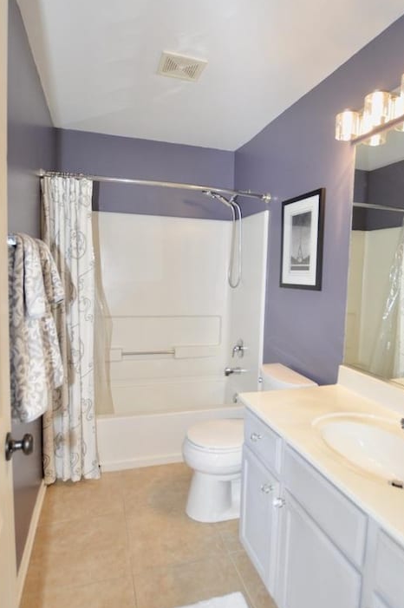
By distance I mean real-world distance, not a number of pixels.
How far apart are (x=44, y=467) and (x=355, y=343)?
200cm

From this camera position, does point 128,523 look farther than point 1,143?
Yes

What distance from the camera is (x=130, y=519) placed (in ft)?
6.82

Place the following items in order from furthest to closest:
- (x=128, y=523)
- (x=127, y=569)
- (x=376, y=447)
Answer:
(x=128, y=523) → (x=127, y=569) → (x=376, y=447)

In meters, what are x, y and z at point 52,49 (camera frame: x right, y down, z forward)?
(-0.69, -1.18, 1.75)

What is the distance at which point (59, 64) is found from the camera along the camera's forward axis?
188 cm

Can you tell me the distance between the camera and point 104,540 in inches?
75.7

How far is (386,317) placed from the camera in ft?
5.23

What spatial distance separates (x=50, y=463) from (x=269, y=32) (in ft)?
8.51

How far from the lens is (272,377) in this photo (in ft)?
6.86

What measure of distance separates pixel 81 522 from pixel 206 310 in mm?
1816

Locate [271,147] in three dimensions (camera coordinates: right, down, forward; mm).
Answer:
(482, -1068, 2512)

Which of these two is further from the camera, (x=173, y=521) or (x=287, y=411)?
(x=173, y=521)

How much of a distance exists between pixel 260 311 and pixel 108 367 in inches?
53.4

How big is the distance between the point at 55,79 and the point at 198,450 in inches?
83.4

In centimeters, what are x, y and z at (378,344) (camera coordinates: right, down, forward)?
(79, 18, 162)

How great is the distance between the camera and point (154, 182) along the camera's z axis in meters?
2.48

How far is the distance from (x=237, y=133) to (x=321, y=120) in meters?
0.93

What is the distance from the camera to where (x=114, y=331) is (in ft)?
10.2

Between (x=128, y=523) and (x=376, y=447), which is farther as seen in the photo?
(x=128, y=523)

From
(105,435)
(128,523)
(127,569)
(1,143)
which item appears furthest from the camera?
(105,435)

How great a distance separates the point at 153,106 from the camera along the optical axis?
2.35 meters

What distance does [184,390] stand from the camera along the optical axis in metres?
3.31
